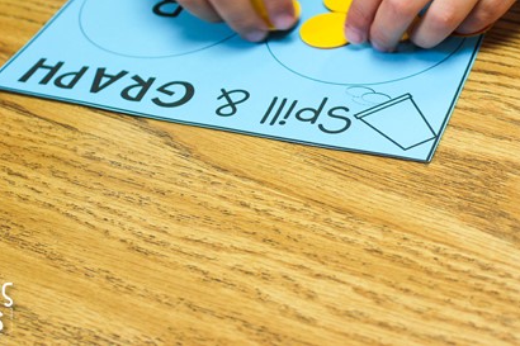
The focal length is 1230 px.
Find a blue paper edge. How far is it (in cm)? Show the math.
Pixel: (212, 126)
Endpoints: (18, 50), (452, 110)
Size in pixels = √((452 - 18)² + (110 - 50)²) = 438 px
Real size ≈ 20.8 cm
Distance from the camera = focal length × real size / size in pixels = 1230 × 20.8 / 438 = 58.4 cm
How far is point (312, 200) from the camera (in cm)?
56.2
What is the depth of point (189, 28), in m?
0.679
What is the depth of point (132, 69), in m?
0.651
